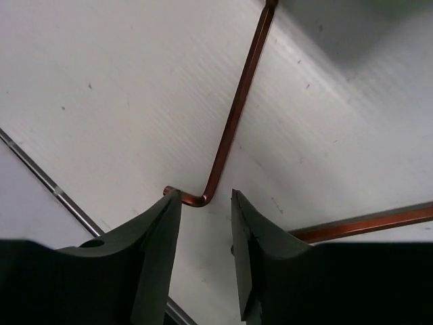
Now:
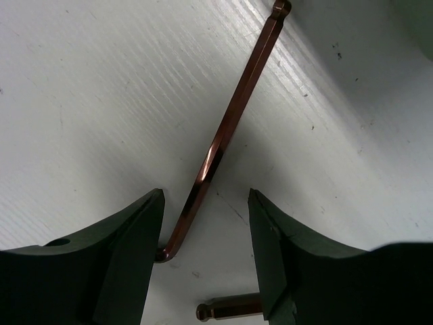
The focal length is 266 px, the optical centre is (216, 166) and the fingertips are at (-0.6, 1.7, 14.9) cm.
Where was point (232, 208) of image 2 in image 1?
[253, 158]
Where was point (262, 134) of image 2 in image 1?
[269, 96]
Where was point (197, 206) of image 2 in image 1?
[224, 160]
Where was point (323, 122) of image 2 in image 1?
[315, 79]
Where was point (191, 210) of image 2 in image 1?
[220, 161]
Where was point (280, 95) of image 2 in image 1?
[281, 64]
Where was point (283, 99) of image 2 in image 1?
[283, 66]
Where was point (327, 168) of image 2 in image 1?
[324, 116]
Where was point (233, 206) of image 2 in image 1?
[253, 156]
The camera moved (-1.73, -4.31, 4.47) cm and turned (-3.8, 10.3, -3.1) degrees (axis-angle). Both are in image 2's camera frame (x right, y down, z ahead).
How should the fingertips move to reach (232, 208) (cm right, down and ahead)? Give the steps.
In image 1: (253, 158)
Lens distortion: small
Without the rotation = (253, 158) rotated by (3.8, -10.3, 3.1) degrees = (206, 141)
Shift in y = 141 - 208 = -67 px
Pixels from centre = 141 - 166 = -25 px
Depth = (focal length × move down - pixels from centre × move ahead) / shift = (266 × (-4.31) - (-25) × 4.47) / (-67) = (-1146.46 - (-111.75)) / (-67) = -1034.71 / (-67) = 15.4 cm
Right of the camera = (x - centre x) × depth / focal length = (232 - 216) × 15.4 / 266 = 0.9 cm
Down from the camera = (y - centre y) × depth / focal length = (208 - 166) × 15.4 / 266 = 2.4 cm
Offset = (right, down, depth) - fingertips = (0.9, 2.4, 15.4) - (-0.6, 1.7, 14.9) = (1.5, 0.7, 0.5) cm
Between the fingers? yes
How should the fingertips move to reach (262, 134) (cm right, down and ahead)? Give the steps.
In image 1: (269, 96)
Lens distortion: small
Without the rotation = (269, 96) rotated by (3.8, -10.3, 3.1) degrees = (225, 80)
Shift in y = 80 - 134 = -54 px
Pixels from centre = 80 - 166 = -86 px
Depth = (focal length × move down - pixels from centre × move ahead) / shift = (266 × (-4.31) - (-86) × 4.47) / (-54) = (-1146.46 - (-384.42)) / (-54) = -762.04 / (-54) = 14.1 cm
Right of the camera = (x - centre x) × depth / focal length = (262 - 216) × 14.1 / 266 = 2.4 cm
Down from the camera = (y - centre y) × depth / focal length = (134 - 166) × 14.1 / 266 = -1.7 cm
Offset = (right, down, depth) - fingertips = (2.4, -1.7, 14.1) - (-0.6, 1.7, 14.9) = (3.0, -3.4, -0.8) cm
Between the fingers? no
